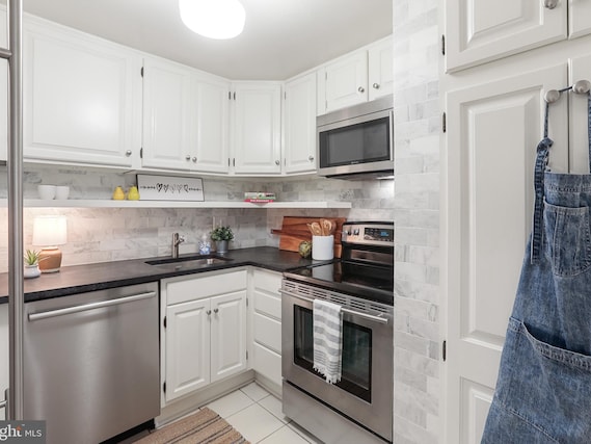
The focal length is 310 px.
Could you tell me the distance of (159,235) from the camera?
2611 millimetres

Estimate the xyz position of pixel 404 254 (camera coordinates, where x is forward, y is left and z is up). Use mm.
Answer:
(1316, -466, -137)

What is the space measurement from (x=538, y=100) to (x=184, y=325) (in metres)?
2.12

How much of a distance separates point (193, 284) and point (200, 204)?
2.27ft

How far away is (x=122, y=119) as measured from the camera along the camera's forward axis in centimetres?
212

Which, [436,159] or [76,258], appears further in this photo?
[76,258]

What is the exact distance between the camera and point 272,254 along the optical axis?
277 cm

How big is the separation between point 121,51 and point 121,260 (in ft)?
4.78

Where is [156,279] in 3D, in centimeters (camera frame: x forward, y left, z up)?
(194, 84, -35)

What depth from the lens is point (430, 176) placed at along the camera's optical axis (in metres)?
1.23

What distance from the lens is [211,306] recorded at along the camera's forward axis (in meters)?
2.20

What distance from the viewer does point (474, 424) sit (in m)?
0.94

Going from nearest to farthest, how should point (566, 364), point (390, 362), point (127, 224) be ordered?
1. point (566, 364)
2. point (390, 362)
3. point (127, 224)

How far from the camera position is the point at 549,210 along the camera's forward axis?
0.73m

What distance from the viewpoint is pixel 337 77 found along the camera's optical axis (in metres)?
2.24

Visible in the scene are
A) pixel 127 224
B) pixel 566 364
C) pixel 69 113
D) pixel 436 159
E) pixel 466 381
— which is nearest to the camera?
pixel 566 364

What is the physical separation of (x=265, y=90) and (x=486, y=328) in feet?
7.85

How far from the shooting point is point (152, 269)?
2.08 meters

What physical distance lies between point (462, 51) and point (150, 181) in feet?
7.53

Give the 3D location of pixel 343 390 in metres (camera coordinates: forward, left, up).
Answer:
(1.68, -0.26, -0.91)

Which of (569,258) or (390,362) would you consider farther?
(390,362)

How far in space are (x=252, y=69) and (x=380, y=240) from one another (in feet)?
5.41

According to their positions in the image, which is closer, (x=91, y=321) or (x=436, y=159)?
(x=436, y=159)
